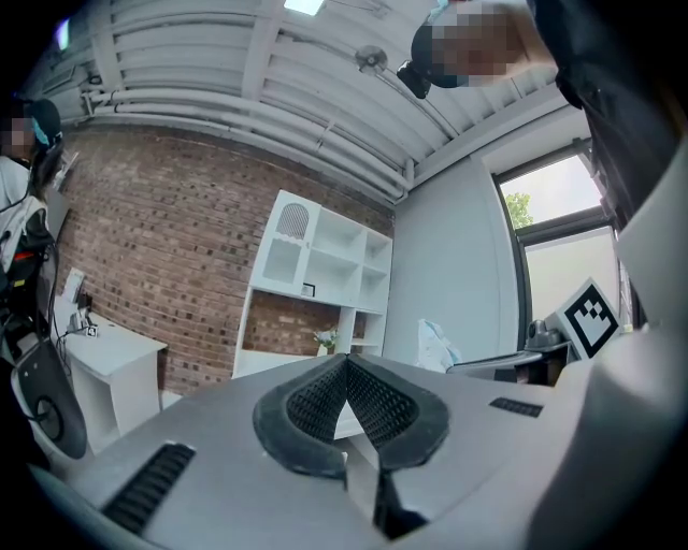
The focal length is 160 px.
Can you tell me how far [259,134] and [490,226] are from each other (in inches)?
79.65

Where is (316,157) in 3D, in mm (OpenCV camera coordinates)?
(-267, -1079, 1298)

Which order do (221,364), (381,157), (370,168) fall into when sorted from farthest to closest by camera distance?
(381,157)
(370,168)
(221,364)

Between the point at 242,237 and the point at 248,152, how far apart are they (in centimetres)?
86.8

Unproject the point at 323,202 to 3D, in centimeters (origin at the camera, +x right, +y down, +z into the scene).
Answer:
(-21.3, -68.0, 146.0)

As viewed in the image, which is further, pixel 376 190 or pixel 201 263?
pixel 376 190

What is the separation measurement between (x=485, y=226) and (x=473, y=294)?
531 mm

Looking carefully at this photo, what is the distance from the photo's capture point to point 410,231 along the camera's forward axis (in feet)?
5.462

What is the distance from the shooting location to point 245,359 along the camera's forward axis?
34.87 inches

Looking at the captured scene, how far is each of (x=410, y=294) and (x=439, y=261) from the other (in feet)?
1.358

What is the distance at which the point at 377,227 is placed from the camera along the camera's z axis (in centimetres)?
176.4

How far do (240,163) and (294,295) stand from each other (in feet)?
4.142

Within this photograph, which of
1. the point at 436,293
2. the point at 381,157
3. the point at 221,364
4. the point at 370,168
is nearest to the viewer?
the point at 221,364

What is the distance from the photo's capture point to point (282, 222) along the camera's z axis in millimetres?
951

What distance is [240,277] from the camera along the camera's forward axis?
1040mm

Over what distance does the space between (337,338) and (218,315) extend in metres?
0.886

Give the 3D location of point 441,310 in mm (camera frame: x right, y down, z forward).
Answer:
(769, 299, 1175)

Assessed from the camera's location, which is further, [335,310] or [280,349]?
[335,310]

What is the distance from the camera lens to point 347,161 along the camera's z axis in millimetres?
1309

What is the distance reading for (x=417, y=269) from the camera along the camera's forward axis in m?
1.483

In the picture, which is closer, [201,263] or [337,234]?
[201,263]

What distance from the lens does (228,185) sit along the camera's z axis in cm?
105.1

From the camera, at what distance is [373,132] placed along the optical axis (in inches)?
51.77
